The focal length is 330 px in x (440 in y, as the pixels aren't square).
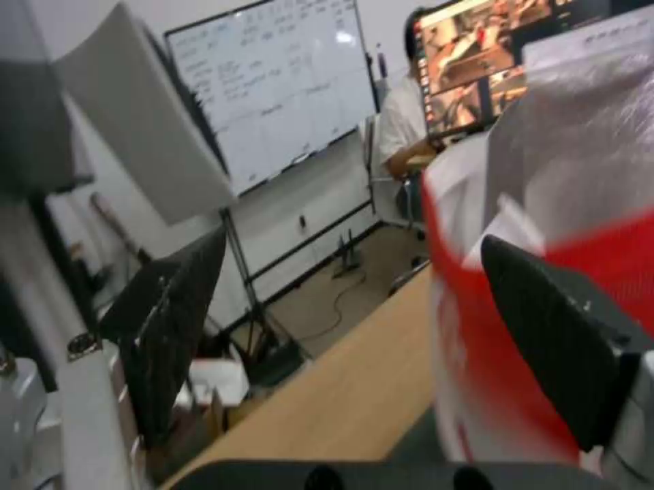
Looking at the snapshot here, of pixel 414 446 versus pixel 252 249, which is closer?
pixel 414 446

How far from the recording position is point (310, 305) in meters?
2.824

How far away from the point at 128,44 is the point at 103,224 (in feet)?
4.596

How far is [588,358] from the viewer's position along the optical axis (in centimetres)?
7.8

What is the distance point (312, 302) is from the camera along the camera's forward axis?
285.4 centimetres

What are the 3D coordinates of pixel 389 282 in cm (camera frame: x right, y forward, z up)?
(50.2, 268.7, -21.6)

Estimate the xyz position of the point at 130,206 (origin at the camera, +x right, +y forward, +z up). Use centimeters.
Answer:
(-142.5, 238.7, 21.6)

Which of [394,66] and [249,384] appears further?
[394,66]

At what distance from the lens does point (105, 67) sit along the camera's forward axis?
126.8 centimetres

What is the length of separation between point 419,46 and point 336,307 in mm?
1688

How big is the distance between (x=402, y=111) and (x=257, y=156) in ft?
4.193

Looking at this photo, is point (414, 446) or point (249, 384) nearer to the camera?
point (414, 446)

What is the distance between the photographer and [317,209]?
316.5 centimetres

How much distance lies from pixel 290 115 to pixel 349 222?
39.25 inches

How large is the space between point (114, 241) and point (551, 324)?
2693 millimetres

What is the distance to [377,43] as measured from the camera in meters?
3.241

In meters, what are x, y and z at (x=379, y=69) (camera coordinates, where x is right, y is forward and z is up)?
(0.517, 3.306, 1.328)

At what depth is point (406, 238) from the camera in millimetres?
3174

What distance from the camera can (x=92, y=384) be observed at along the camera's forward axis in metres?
0.068

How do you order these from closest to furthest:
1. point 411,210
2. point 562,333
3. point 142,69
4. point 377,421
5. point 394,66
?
point 562,333, point 377,421, point 142,69, point 411,210, point 394,66

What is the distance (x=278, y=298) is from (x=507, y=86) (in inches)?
89.36

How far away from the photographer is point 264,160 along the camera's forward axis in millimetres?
2713

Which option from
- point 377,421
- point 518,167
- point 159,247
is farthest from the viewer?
point 159,247
